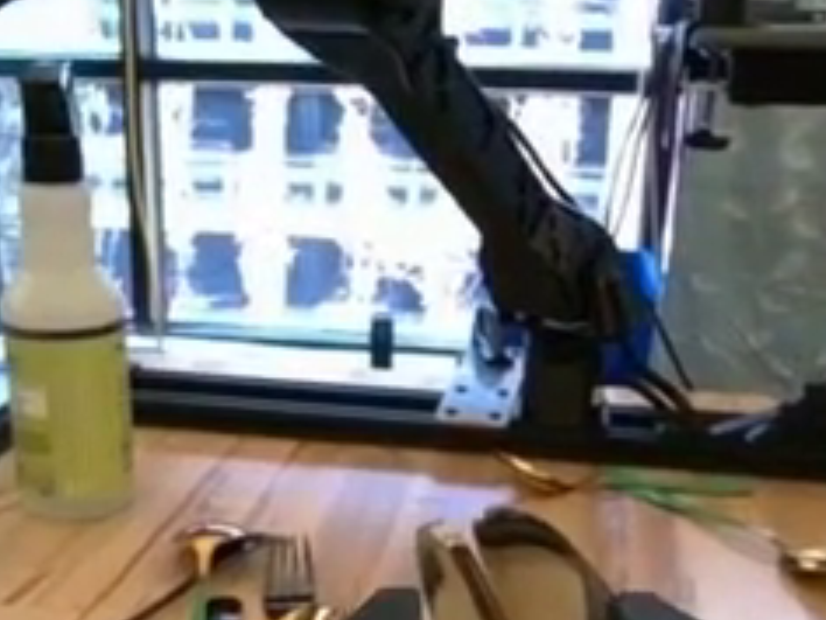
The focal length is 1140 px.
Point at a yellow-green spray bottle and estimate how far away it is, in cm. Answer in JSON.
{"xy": [68, 345], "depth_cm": 63.9}
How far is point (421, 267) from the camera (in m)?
3.46
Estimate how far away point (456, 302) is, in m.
3.47
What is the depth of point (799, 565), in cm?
63.4
